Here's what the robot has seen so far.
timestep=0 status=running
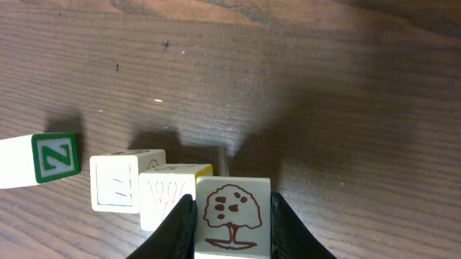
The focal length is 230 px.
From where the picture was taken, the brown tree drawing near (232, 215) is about 9 cm away.
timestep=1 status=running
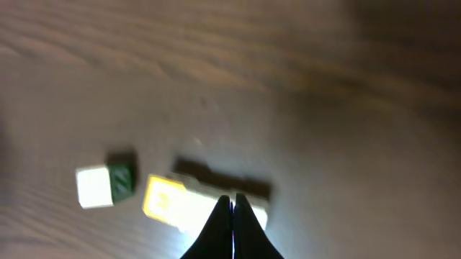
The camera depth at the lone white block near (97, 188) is 19 cm.
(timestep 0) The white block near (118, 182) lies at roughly 12 cm from the camera.
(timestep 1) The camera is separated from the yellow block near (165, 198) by 18 cm.
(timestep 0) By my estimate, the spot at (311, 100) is 13 cm from the camera.
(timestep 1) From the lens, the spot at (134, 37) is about 22 cm away.
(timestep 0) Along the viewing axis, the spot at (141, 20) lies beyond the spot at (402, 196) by 3 cm.
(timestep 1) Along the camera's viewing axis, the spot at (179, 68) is 21 cm out.
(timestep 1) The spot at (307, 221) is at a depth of 18 cm.
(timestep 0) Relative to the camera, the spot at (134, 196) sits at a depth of 12 cm.
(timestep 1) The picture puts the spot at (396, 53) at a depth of 18 cm.
